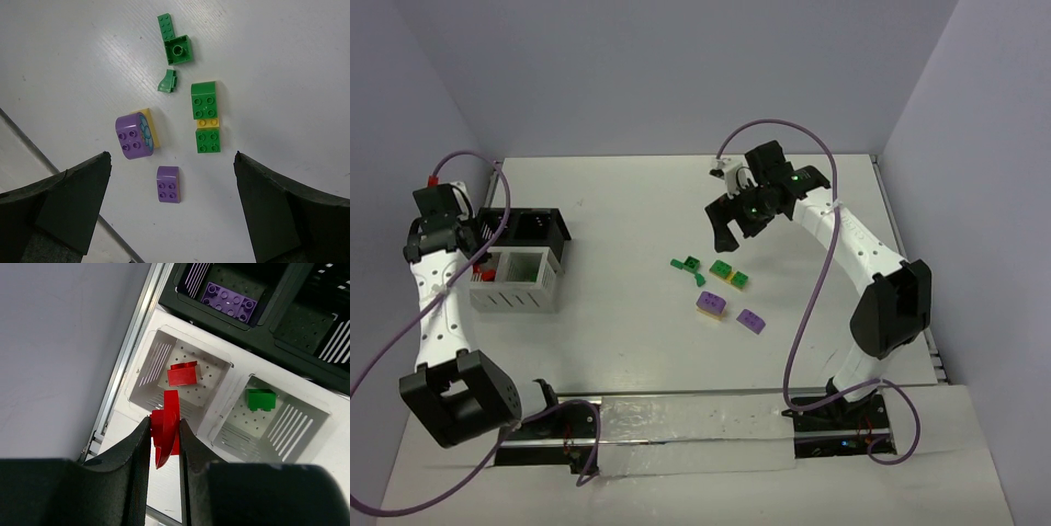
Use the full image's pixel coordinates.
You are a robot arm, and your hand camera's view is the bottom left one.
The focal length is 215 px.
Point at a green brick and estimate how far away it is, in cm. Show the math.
Position in the image: (261, 399)
Endpoints: (246, 400), (275, 400)
Size in pixels = 275 - 246 = 29 px
Physical size ≈ 3.3 cm
Distance = focal length × physical size / size in pixels = 215 × 3.3 / 29 = 24.5 cm
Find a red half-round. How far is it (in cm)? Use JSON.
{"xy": [168, 419], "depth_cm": 13.1}
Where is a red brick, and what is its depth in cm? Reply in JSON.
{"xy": [183, 374], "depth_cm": 24.0}
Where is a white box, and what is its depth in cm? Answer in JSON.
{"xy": [236, 373], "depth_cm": 18.8}
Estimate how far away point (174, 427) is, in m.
0.125
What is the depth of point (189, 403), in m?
0.304
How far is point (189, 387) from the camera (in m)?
0.306
